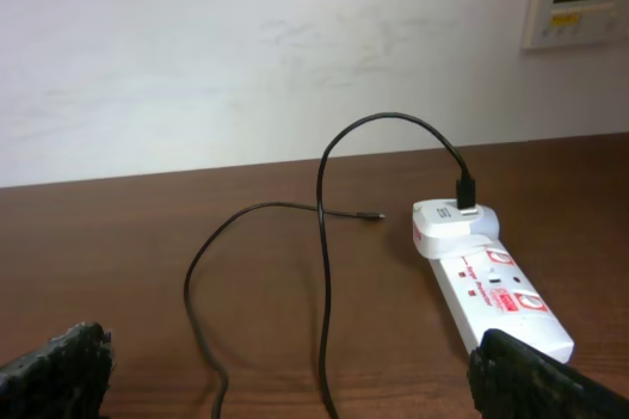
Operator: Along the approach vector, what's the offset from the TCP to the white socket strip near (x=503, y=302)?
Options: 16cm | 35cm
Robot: 16cm
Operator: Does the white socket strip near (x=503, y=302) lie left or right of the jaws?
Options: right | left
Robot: right
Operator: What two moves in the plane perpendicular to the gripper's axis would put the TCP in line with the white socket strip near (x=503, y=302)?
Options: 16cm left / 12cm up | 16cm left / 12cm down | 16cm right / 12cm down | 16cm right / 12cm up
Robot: 16cm right / 12cm down
